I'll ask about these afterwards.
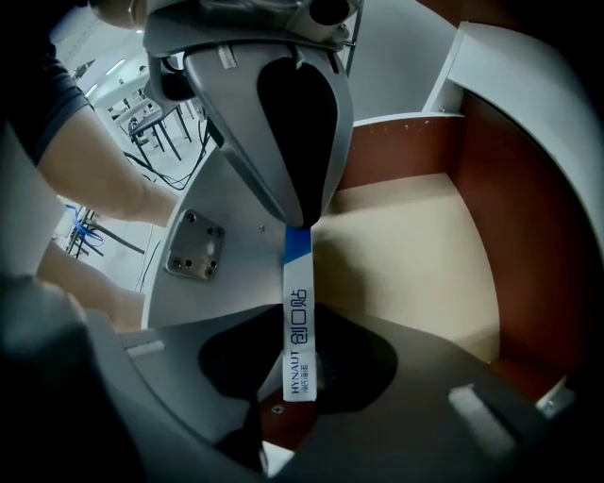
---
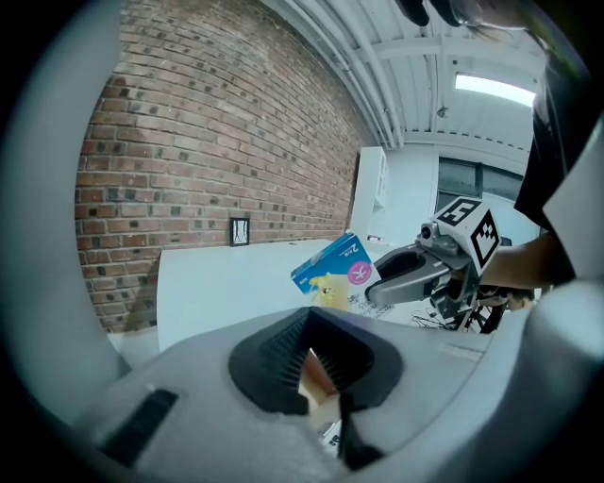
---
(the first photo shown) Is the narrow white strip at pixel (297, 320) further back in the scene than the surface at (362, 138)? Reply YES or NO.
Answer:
NO
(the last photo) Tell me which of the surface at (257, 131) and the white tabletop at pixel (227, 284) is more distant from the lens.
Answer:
the surface at (257, 131)
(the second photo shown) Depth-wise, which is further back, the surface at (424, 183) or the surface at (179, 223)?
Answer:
the surface at (424, 183)
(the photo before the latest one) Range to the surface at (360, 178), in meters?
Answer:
0.203 m
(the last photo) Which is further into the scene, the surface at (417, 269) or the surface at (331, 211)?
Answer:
the surface at (331, 211)
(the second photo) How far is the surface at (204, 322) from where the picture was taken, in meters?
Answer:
0.224 m
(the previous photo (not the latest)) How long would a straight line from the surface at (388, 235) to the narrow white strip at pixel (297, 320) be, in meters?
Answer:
0.153 m
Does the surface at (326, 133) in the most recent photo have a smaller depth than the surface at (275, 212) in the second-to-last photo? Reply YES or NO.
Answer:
NO
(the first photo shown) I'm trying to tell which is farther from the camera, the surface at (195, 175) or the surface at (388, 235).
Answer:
the surface at (388, 235)
